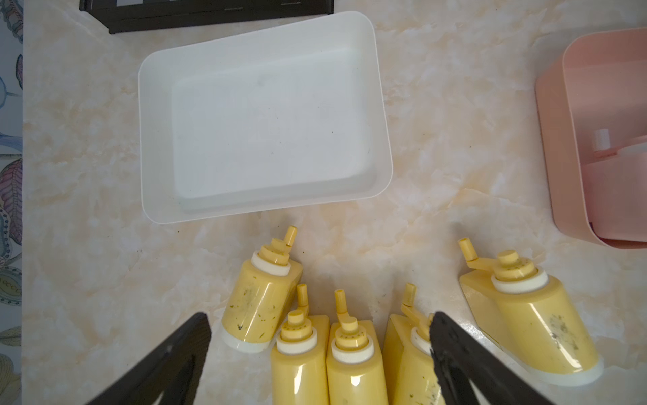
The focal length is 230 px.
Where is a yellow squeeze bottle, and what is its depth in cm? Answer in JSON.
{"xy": [526, 315], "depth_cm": 16.1}
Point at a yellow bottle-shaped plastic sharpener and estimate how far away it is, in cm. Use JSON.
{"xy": [261, 298], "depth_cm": 18.0}
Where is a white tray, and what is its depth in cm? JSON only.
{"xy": [264, 131], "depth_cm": 27.6}
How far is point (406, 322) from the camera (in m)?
0.221
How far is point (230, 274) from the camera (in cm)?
27.0
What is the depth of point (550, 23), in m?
0.252
